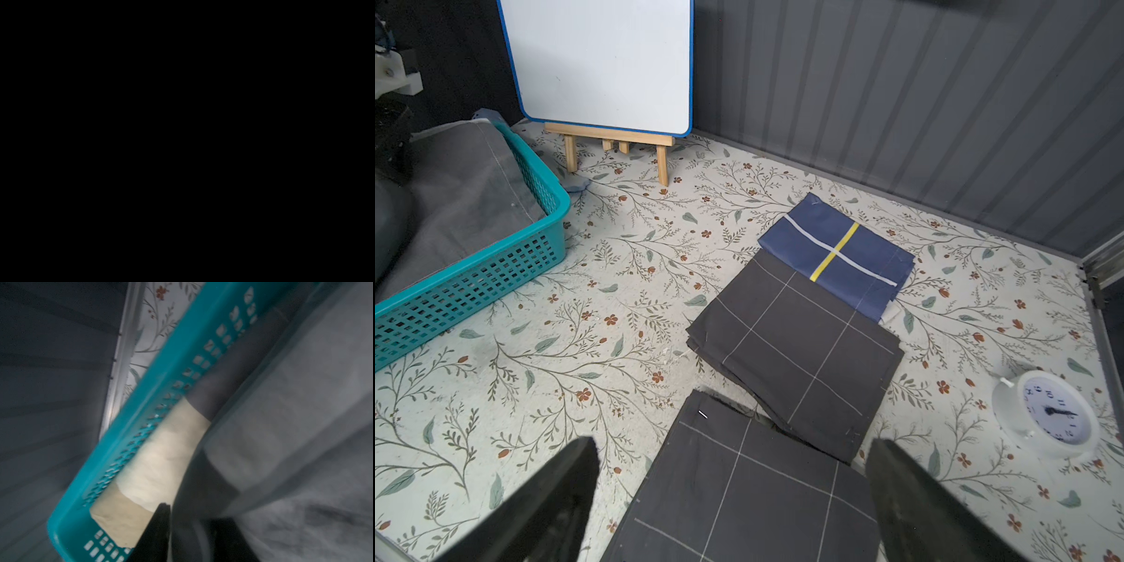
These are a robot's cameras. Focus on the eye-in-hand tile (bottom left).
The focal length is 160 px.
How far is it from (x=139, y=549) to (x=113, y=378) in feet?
0.933

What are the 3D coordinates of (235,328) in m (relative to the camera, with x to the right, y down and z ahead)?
(0.032, -0.057, 0.103)

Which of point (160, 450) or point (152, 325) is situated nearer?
point (160, 450)

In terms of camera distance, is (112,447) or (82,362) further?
(82,362)

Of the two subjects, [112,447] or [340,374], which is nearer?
[340,374]

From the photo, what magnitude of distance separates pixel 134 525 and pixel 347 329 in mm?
227

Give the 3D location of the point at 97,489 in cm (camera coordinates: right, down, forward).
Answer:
(-9.2, 6.5, 16.3)

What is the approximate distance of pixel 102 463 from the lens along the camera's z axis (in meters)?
0.124

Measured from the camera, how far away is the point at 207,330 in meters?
0.084

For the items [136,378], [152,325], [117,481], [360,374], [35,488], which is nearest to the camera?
[360,374]

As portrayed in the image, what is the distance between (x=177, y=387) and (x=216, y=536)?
0.086 m

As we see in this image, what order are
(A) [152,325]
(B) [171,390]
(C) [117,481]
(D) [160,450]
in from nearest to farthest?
(B) [171,390], (D) [160,450], (C) [117,481], (A) [152,325]

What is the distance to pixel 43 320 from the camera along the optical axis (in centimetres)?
17.0

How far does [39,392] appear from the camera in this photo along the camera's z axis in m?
0.197

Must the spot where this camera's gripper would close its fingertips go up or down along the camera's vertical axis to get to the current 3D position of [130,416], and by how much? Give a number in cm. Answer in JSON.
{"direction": "up", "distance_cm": 5.4}

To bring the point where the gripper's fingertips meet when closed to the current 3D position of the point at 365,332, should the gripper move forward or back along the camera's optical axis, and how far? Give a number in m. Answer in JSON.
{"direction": "back", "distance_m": 0.035}

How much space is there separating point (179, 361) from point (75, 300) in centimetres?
19.2

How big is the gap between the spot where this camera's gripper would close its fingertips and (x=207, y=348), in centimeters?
9.5

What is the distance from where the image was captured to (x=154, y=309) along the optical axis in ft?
0.634

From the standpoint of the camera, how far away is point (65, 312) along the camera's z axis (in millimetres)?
185

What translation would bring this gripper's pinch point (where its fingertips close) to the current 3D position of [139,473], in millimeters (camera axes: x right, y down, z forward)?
(-48, -3, 62)

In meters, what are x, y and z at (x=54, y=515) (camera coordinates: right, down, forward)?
(-0.144, 0.095, 0.173)

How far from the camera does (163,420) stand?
0.143 metres

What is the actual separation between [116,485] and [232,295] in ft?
0.612

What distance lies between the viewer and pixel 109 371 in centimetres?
28.2

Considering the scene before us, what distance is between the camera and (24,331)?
0.527 ft

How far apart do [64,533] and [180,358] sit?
0.244 m
